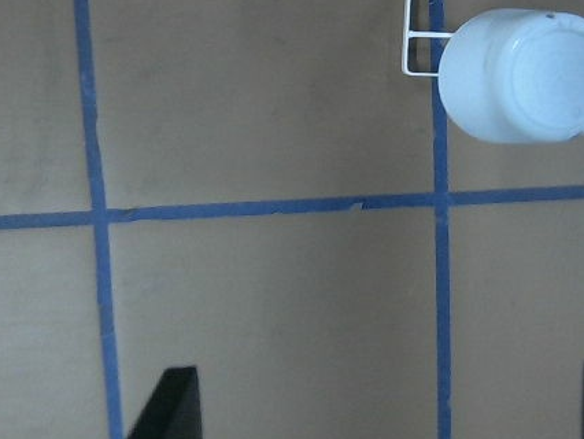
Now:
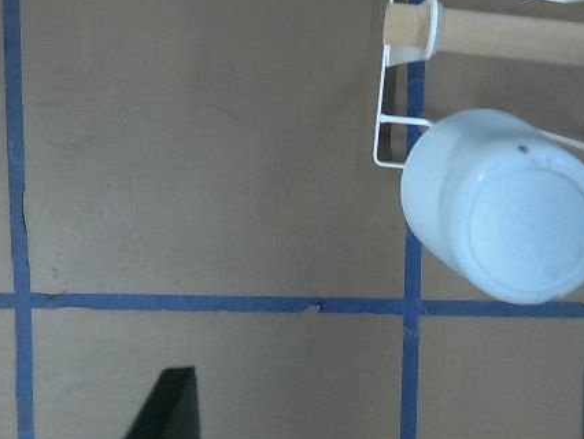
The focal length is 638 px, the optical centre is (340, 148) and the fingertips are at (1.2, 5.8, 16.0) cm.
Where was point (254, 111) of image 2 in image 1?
[297, 36]
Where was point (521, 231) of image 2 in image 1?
[552, 81]
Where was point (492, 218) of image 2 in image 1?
[528, 72]
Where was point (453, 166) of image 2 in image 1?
[493, 39]
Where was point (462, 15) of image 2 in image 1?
out of view
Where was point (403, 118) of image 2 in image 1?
[428, 33]
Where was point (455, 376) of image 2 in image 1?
[481, 256]
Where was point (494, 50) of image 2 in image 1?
out of view
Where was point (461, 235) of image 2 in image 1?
[505, 89]
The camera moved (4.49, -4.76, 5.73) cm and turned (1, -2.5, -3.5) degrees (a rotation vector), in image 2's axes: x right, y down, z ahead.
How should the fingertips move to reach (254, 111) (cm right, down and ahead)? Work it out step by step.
In image 1: (297, 36)
Lens distortion: small
Without the rotation = (297, 36) rotated by (-1, 2.5, 3.5) degrees = (332, 46)
Disparity in x = 332 - 254 = 78 px
Pixels from centre = 332 - 340 = -8 px
Depth = (focal length * move right - pixels from centre * move ahead) / disparity = (638 * 4.49 - (-8) * 5.73) / 78 = (2864.62 - (-45.84)) / 78 = 2910.46 / 78 = 37.3 cm
Right of the camera = (x - centre x) * depth / focal length = (254 - 340) * 37.3 / 638 = -5.0 cm
Down from the camera = (y - centre y) * depth / focal length = (111 - 148) * 37.3 / 638 = -2.2 cm
Offset = (right, down, depth) - fingertips = (-5.0, -2.2, 37.3) - (1.2, 5.8, 16.0) = (-6.2, -8.0, 21.3) cm
Between the fingers? no
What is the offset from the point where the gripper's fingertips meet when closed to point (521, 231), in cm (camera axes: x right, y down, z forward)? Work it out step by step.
In image 1: (552, 81)
Lens distortion: small
Without the rotation = (552, 81) rotated by (-1, 2.5, 3.5) degrees = (586, 105)
Disparity in y = 105 - 231 = -126 px
Pixels from centre = 105 - 148 = -43 px
Depth = (focal length * move down - pixels from centre * move ahead) / disparity = (638 * (-4.76) - (-43) * 5.73) / (-126) = (-3036.88 - (-246.39)) / (-126) = -2790.49 / (-126) = 22.1 cm
Right of the camera = (x - centre x) * depth / focal length = (521 - 340) * 22.1 / 638 = 6.3 cm
Down from the camera = (y - centre y) * depth / focal length = (231 - 148) * 22.1 / 638 = 2.9 cm
Offset = (right, down, depth) - fingertips = (6.3, 2.9, 22.1) - (1.2, 5.8, 16.0) = (5.1, -2.9, 6.1) cm
Between the fingers? no
